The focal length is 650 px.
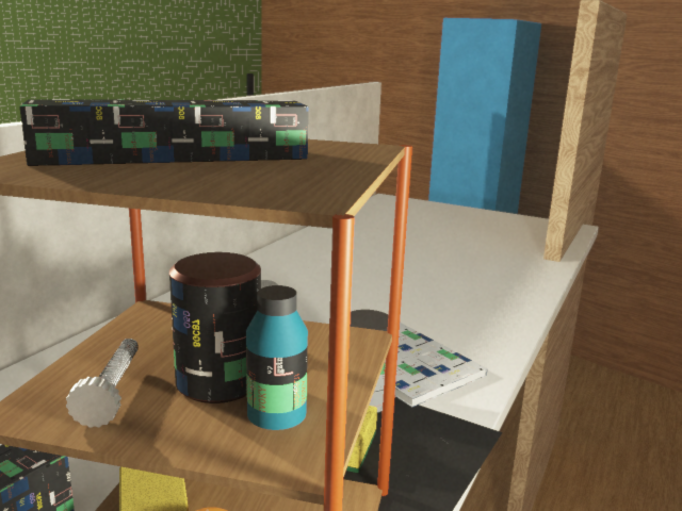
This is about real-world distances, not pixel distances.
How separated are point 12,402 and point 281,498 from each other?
0.313 metres

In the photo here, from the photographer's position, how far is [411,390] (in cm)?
93.1

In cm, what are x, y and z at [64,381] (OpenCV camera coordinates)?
(-23.9, 10.9, 56.1)

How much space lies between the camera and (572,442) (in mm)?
2384

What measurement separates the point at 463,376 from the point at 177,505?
0.484 m

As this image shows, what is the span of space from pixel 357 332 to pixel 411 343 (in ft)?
1.372

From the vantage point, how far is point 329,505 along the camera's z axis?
1.404ft

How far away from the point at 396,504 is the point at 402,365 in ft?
0.976

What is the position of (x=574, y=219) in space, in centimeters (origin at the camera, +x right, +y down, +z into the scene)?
(60.1, -9.2, 166.3)

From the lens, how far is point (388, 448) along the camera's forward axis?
0.717 m

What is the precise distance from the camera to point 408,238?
65.79 inches

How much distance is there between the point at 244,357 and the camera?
0.530 m

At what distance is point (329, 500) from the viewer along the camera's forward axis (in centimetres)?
42.7

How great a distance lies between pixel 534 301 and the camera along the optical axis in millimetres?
1299

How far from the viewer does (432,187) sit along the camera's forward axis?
2.731 meters

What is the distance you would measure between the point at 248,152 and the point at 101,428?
24.2 centimetres

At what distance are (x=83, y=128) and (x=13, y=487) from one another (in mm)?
373

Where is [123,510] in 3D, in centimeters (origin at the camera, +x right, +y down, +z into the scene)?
(-21.3, 24.9, 63.3)
